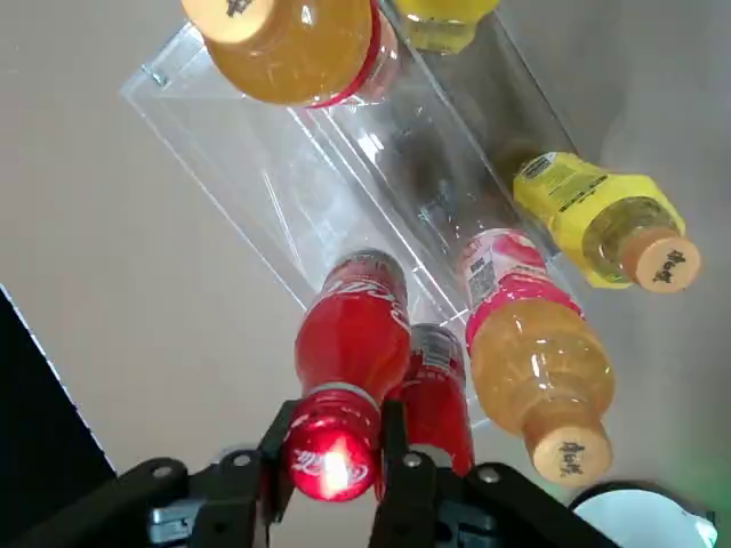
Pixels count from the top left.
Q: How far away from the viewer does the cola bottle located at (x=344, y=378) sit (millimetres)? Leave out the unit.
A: 148
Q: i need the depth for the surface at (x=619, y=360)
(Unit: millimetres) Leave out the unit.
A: 467
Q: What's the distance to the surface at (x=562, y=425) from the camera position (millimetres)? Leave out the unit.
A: 166
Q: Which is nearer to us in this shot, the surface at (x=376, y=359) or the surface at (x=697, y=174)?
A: surface at (x=376, y=359)
